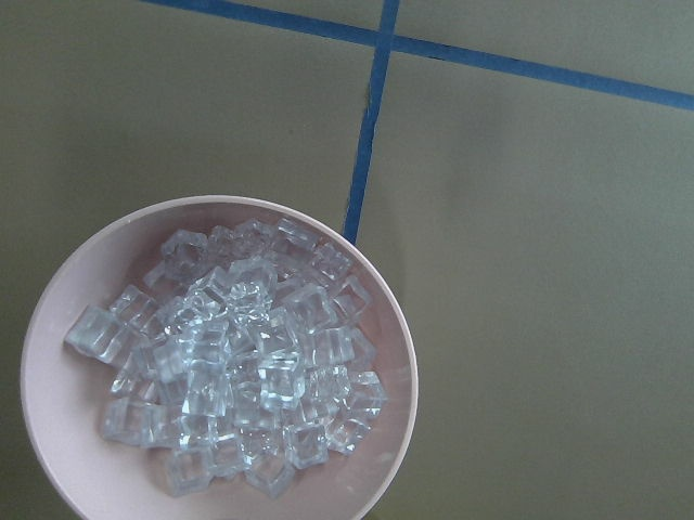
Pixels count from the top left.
Would you mind estimating how wide the ice located at (x=307, y=443) is? (in cm) No need to be exact. -> 3 centimetres
